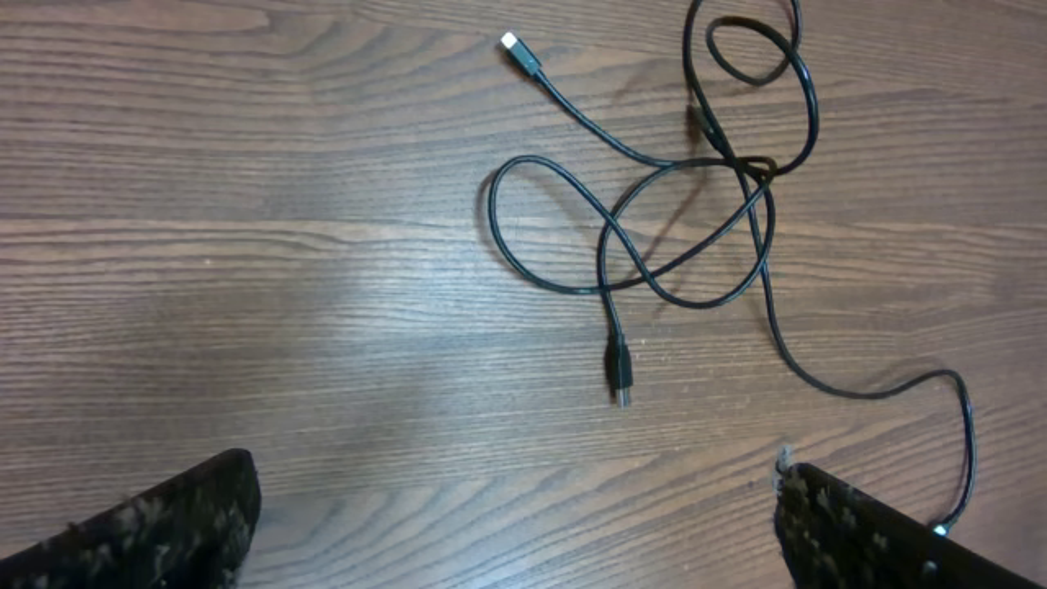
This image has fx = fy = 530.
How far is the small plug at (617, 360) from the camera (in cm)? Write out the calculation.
True size ≈ 4.9 cm
Endpoints: (615, 334), (622, 405)
Size in pixels = √((622 - 615)² + (405 - 334)²) = 71 px
Depth = focal length · true size / size in pixels = 530 · 4.9 / 71 = 36.6 cm
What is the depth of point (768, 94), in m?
0.411
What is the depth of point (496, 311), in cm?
33.9
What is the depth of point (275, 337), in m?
0.301
